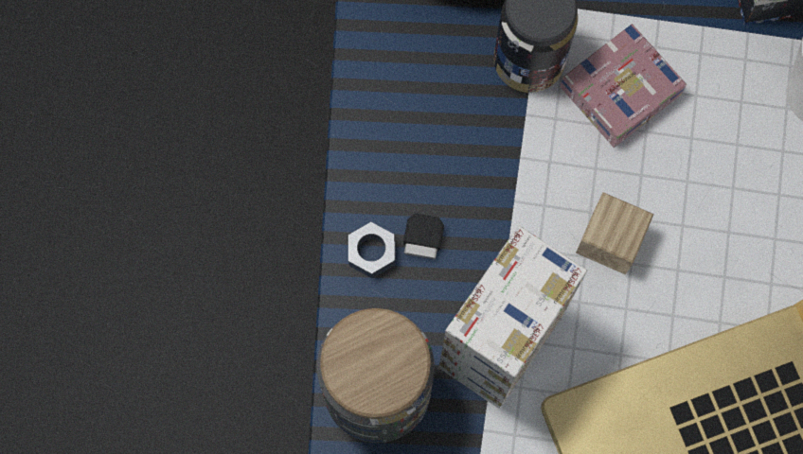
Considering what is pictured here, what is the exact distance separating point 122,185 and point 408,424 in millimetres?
857

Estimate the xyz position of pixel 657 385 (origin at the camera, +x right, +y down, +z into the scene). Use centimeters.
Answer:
(21.2, 13.1, 125.4)

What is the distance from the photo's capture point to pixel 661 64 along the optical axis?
130.9 cm

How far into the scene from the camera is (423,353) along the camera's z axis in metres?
1.131

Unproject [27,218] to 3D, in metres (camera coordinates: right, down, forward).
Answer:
(-0.476, -0.011, 1.932)

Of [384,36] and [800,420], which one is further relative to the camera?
[384,36]

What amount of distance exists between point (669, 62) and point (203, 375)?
79.7 centimetres

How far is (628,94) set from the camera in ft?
4.270

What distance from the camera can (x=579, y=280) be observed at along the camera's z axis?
111.7 cm

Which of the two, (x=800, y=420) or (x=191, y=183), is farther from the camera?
(x=191, y=183)

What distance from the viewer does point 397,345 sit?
1.132 metres

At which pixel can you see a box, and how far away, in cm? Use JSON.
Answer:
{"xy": [509, 316], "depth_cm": 110.9}

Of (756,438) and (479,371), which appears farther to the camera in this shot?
(756,438)

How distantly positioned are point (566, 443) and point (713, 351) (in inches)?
5.74

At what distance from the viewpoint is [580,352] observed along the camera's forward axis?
1273mm

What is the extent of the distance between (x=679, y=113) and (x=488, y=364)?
1.115ft

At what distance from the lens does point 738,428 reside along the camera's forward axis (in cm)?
124.6

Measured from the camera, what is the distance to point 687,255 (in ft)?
4.248
